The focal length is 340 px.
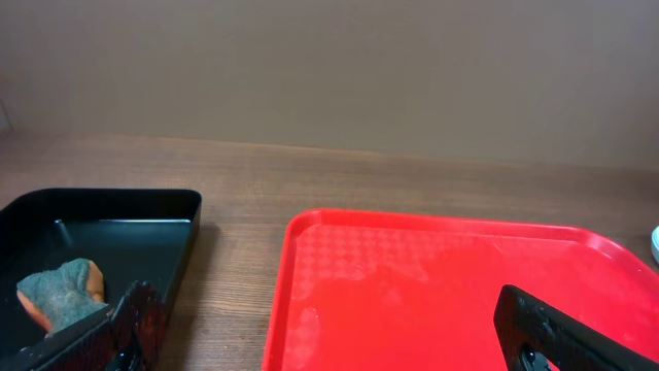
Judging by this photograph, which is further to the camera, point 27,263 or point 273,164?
point 273,164

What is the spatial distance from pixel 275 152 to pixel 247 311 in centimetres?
34.0

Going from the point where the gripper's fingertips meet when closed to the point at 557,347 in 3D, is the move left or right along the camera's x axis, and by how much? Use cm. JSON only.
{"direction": "right", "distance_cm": 4.9}

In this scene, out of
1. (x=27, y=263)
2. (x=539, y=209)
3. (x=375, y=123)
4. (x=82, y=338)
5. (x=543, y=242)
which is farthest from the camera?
(x=375, y=123)

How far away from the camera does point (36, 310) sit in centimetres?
24.5

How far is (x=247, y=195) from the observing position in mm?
460

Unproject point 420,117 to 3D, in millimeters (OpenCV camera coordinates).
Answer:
(161, -123, 596)

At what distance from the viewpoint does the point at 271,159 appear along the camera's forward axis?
1.844 ft

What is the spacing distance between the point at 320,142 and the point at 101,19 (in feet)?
1.278

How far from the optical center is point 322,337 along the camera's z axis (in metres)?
0.276

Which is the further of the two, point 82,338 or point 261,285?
point 261,285

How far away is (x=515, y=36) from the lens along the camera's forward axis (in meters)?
0.531

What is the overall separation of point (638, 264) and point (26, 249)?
664 mm

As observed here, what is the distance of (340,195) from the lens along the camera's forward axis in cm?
48.2

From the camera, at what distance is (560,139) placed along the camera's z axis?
623mm

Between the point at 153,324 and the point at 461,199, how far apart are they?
18.82 inches

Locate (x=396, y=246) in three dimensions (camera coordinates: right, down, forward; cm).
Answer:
(7.7, 6.9, 38.6)

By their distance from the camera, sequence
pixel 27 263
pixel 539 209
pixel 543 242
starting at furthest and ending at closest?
pixel 539 209
pixel 543 242
pixel 27 263

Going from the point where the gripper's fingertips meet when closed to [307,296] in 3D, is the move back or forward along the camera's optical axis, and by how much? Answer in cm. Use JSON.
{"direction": "forward", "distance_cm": 21.7}

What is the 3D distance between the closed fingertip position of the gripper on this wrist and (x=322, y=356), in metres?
0.194

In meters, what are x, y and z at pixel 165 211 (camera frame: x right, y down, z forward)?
(-0.189, 0.028, 0.381)

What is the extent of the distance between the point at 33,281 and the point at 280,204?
257 millimetres

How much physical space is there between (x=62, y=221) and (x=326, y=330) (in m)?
0.322

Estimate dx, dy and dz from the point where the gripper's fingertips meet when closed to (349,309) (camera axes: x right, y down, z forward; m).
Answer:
(0.019, 0.078, 0.209)

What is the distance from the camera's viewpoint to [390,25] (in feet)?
1.700

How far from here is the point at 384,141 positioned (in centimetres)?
61.6
